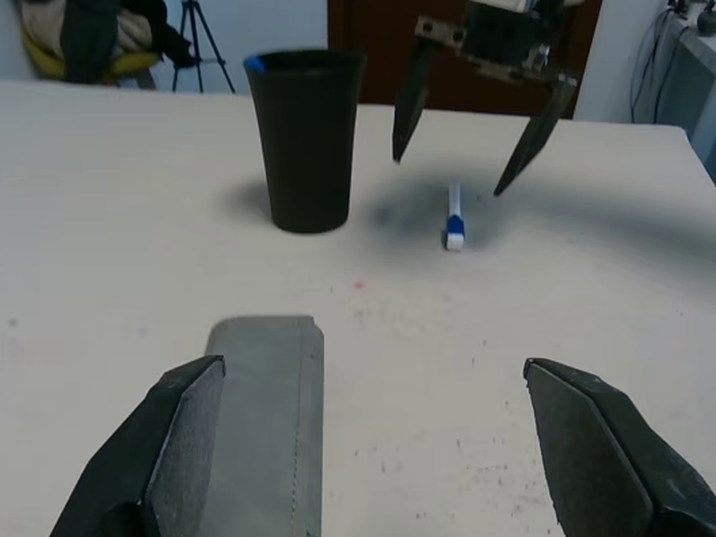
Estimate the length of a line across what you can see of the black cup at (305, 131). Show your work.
Actual size: about 13.0 cm
Edges: (305, 50), (305, 232)
Size in pixels = 232 - 50 = 182 px
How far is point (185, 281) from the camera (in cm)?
34.6
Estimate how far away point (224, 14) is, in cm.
200.9
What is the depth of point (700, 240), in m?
0.372
